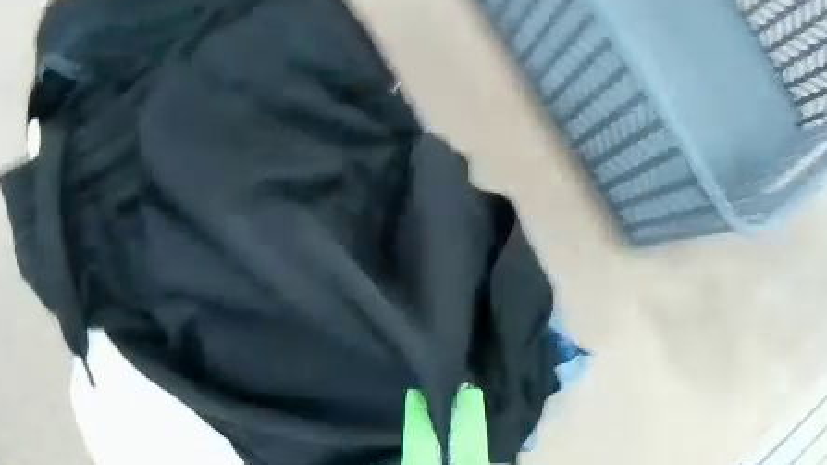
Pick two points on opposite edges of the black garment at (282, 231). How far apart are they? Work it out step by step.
Physical span ≈ 16.8 cm
Endpoints: (125, 352), (419, 127)
Span in the image = sqrt((419 - 125)^2 + (352 - 127)^2) = 370 px
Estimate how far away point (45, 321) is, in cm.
37.0
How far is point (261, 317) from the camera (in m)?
0.255
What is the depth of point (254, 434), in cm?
23.9
